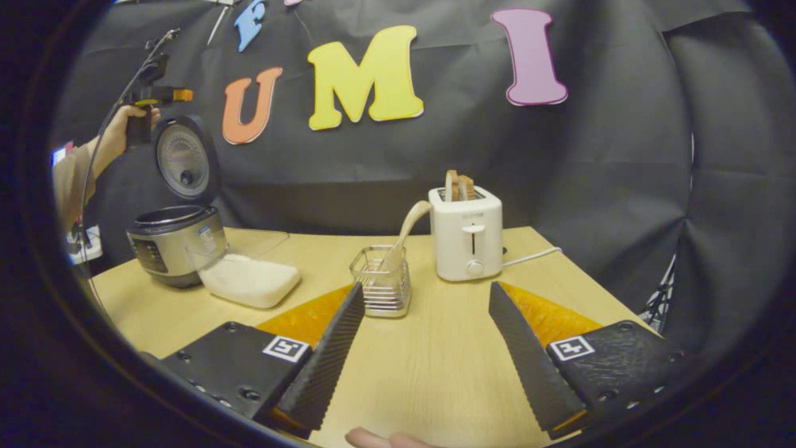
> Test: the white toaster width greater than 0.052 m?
yes
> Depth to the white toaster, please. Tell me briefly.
It's roughly 0.414 m from the lens.
